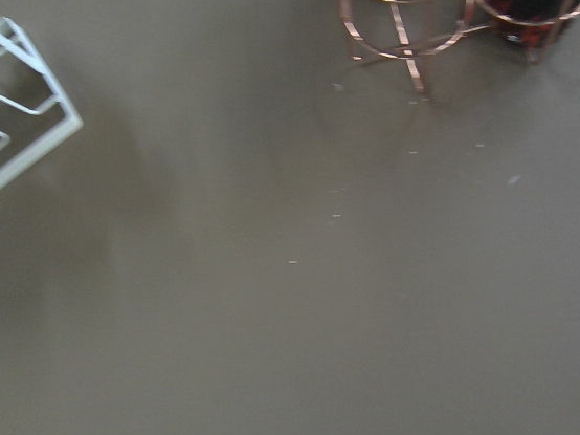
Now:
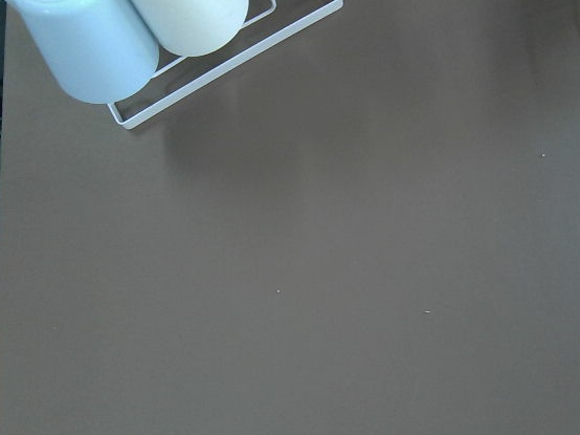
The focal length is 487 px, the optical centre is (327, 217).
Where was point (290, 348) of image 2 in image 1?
out of view
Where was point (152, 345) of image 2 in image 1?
out of view
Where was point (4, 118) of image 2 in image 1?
out of view
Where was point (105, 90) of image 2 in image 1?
out of view
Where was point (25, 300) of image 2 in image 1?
out of view
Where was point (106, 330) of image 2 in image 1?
out of view
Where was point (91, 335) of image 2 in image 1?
out of view
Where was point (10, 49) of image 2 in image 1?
out of view
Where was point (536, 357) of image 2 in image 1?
out of view
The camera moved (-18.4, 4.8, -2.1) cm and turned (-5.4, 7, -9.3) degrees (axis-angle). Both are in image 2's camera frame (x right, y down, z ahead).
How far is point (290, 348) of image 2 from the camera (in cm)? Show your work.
Same point in image 1: out of view, so can't triangulate
Estimated depth ≈ 40.1 cm
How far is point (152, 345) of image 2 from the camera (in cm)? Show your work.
Same point in image 1: out of view, so can't triangulate
Estimated depth ≈ 41.0 cm
